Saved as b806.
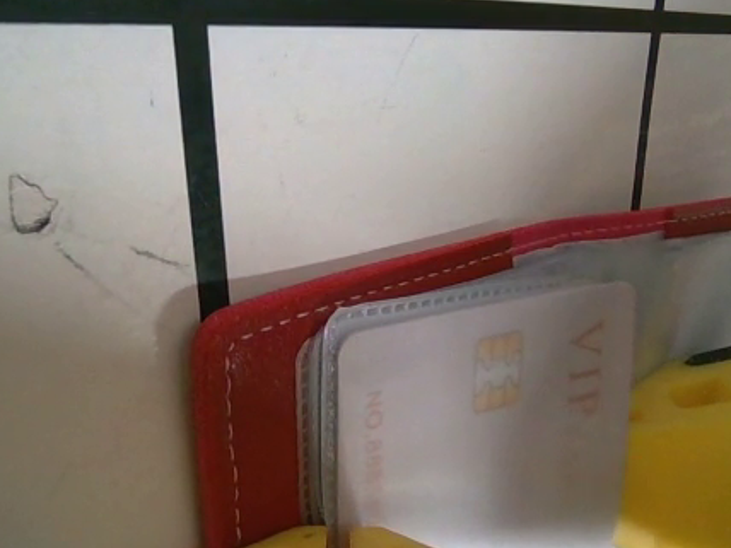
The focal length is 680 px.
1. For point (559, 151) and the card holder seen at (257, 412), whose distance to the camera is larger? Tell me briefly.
Point (559, 151), I'd say.
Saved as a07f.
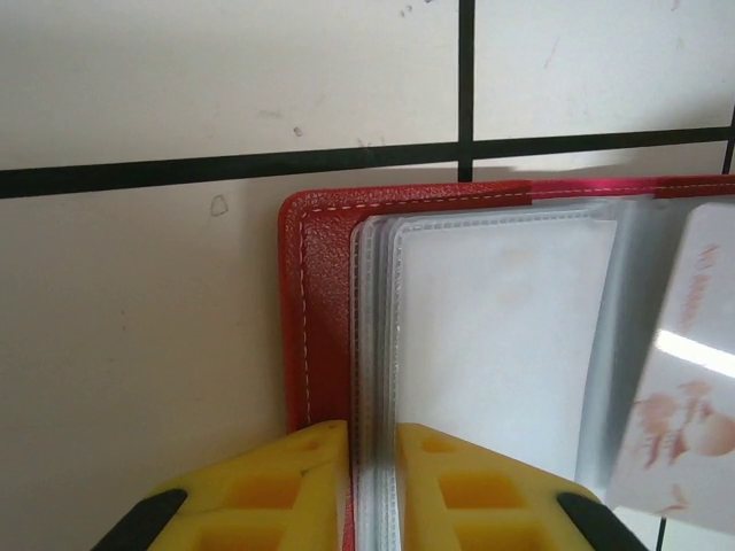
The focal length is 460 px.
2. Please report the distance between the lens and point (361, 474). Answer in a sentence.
I'd estimate 9.4 cm.
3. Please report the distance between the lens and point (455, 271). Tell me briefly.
Maybe 8.9 cm.
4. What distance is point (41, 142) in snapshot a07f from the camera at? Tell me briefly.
Around 6.5 cm.
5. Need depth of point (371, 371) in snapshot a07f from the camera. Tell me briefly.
8.9 cm, roughly.
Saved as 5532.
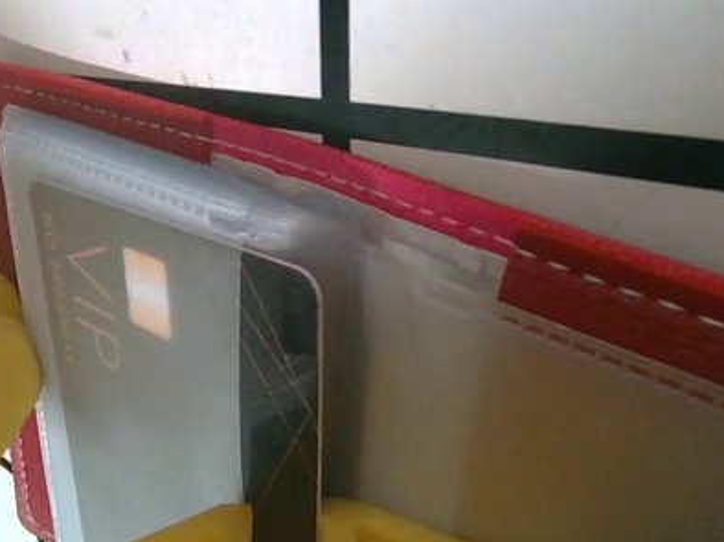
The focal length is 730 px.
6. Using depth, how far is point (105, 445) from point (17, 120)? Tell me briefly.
5.3 cm
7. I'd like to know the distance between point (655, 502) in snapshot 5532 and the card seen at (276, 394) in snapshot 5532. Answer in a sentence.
That's roughly 4.0 cm.
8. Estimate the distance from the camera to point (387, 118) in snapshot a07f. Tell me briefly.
Close to 8.7 cm.
